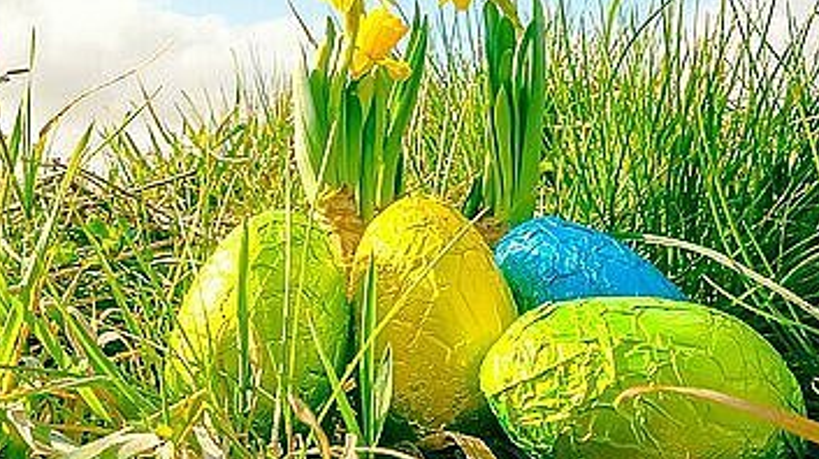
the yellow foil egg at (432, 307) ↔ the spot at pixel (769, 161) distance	0.25m.
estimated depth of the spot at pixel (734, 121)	0.98m.
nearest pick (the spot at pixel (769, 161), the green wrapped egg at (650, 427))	The green wrapped egg at (650, 427).
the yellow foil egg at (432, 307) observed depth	0.77m.
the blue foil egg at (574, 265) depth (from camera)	0.80m.
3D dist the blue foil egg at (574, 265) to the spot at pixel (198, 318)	0.14m.
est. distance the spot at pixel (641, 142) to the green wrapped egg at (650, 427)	0.25m.
